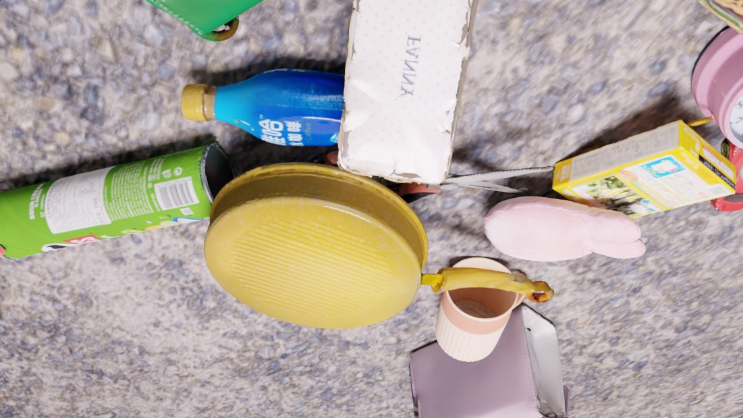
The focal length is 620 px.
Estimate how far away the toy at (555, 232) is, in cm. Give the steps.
Endpoints: (483, 228), (639, 228)
Real size ≈ 15.7 cm
Size in pixels = 639 - 483 = 156 px
Depth = focal length · real size / size in pixels = 620 · 15.7 / 156 = 62.4 cm
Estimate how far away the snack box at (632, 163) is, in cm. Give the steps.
Endpoints: (555, 191), (720, 153)
Real size ≈ 15.7 cm
Size in pixels = √((720 - 555)² + (191 - 153)²) = 169 px
Depth = focal length · real size / size in pixels = 620 · 15.7 / 169 = 57.6 cm
